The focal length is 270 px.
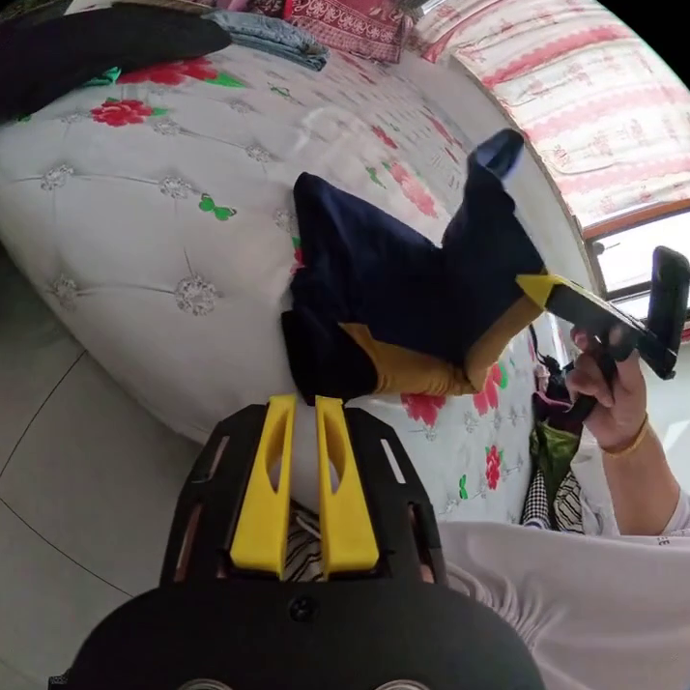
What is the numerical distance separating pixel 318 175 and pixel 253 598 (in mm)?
466

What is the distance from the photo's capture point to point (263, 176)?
0.31m

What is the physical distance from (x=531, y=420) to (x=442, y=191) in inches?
28.94

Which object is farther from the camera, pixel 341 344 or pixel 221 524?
pixel 341 344

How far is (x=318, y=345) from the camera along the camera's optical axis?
0.820 ft

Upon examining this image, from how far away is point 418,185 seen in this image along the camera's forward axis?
2.082 ft

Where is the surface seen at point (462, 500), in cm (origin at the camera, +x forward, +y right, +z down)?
(36.7, 19.6, 23.6)

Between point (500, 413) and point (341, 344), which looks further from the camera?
point (500, 413)

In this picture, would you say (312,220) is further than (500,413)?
No

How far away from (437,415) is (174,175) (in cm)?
45.2

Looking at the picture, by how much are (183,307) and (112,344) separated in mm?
71

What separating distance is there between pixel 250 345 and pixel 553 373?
1134 mm

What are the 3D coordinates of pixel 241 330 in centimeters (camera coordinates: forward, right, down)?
(22.6, -8.9, -1.5)

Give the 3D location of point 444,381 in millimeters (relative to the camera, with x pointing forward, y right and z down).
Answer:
(366, 138, 46)

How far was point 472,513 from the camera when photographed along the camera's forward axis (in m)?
0.38

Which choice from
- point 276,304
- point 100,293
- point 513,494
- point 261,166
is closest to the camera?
point 100,293

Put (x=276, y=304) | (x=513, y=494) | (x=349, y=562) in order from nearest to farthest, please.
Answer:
1. (x=349, y=562)
2. (x=276, y=304)
3. (x=513, y=494)

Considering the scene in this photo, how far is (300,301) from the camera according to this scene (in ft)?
0.89

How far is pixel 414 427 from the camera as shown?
33.5 cm

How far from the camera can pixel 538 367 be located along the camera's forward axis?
0.88m

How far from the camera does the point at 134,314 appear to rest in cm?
17.7

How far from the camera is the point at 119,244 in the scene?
177 mm

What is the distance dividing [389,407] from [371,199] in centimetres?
35.3
